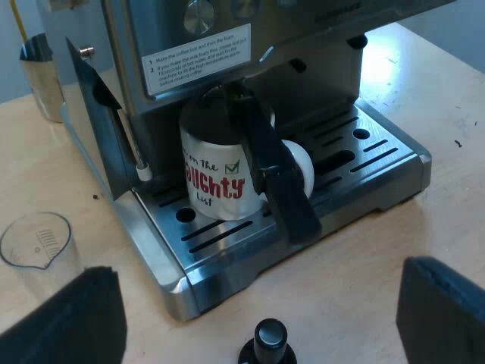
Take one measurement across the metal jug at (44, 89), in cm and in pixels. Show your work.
True span ≈ 10.5 cm
Edge pixels: (30, 37), (54, 122)
Span in the image = sqrt((54 - 30)^2 + (122 - 37)^2) = 88 px
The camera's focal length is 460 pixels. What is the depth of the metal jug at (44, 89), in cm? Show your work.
Distance from the camera = focal length * true span / span in the image = 460 * 10.5 / 88 = 54.9 cm
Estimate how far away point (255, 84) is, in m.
0.454
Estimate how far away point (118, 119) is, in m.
0.392
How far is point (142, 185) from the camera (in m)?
0.451
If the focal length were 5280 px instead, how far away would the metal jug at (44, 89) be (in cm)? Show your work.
Distance from the camera = focal length * true span / span in the image = 5280 * 10.5 / 88 = 630.0 cm
